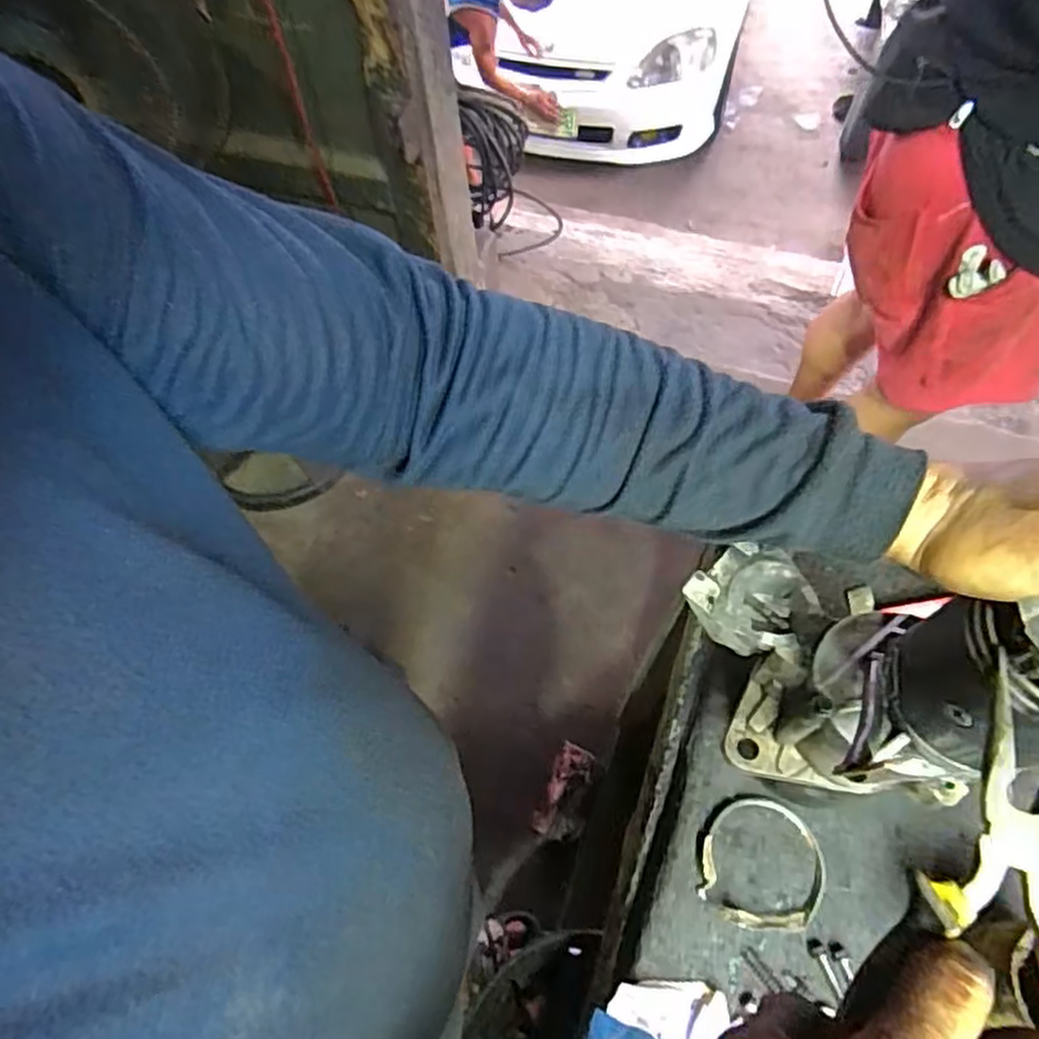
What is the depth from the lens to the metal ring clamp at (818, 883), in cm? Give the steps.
Opposite edges: (760, 795), (760, 930)
True size across the view ≈ 9.9 cm
Size in the image = 930 - 795 = 135 px
Focal length ≈ 700 px
Distance from the camera = focal length · true size / size in the image = 700 · 9.9 / 135 = 51.3 cm
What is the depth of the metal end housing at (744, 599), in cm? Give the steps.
Opposite edges: (739, 544), (806, 639)
True size across the view ≈ 7.3 cm
Size in the image = √((806 - 739)² + (639 - 544)²) = 116 px
Distance from the camera = focal length · true size / size in the image = 700 · 7.3 / 116 = 44.1 cm
